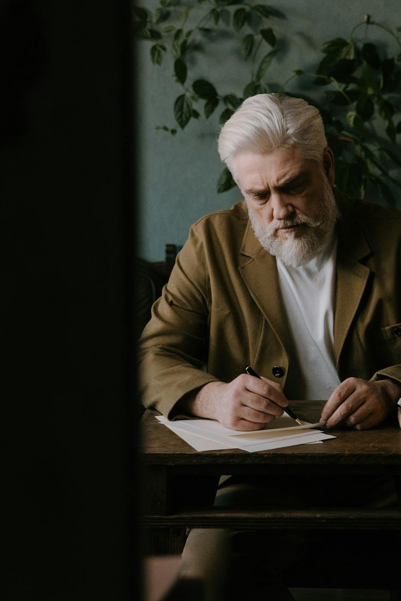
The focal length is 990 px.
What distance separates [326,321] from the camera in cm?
230

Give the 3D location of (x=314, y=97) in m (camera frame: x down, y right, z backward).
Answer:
(-0.79, 0.44, -3.79)

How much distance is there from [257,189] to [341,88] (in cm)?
151

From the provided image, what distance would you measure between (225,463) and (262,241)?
746mm

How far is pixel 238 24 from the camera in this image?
12.3 ft

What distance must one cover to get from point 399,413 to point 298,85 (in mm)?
2263

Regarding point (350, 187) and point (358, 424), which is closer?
point (358, 424)

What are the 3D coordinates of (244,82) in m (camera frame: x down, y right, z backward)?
(-0.87, 0.17, -3.88)

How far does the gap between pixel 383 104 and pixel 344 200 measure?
52.2 inches

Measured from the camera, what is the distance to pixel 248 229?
235 cm

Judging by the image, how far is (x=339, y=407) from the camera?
6.04 feet

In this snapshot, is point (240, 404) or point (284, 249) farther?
point (284, 249)

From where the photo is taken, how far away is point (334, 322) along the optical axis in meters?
2.24

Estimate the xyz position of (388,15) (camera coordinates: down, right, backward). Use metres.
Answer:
(-1.09, 0.72, -3.70)

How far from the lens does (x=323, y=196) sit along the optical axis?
88.7 inches

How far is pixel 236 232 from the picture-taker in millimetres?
2360

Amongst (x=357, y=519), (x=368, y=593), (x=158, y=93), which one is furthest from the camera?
(x=158, y=93)

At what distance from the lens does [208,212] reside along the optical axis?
12.9ft

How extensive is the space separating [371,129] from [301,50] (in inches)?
16.6

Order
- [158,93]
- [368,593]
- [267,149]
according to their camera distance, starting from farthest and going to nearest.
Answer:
[158,93]
[368,593]
[267,149]

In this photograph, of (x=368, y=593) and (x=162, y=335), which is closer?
(x=162, y=335)

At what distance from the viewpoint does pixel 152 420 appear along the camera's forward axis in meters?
2.04

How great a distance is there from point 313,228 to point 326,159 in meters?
0.20
